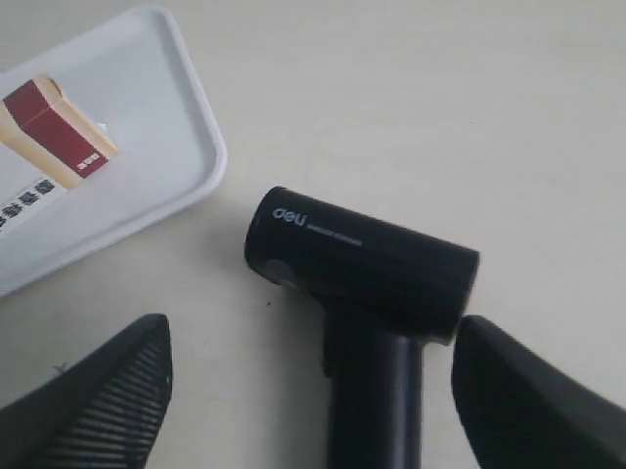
> Which object has the greater depth, pixel (452,244) or pixel (256,94)?
Pixel (256,94).
> depth from camera for pixel (320,238)
Round it.
Around 8 inches.
> which one closer to camera, pixel (359,29) or pixel (432,135)?
Pixel (432,135).
> What's the range from the camera to pixel (378,83)? Round it.
Around 12 inches.
> Work out how far pixel (619,90) is from the camera's viewpoint. Round it.
Around 11 inches.
> what's the real distance pixel (256,94) to pixel (378,83)
Round it.
Around 3 inches.
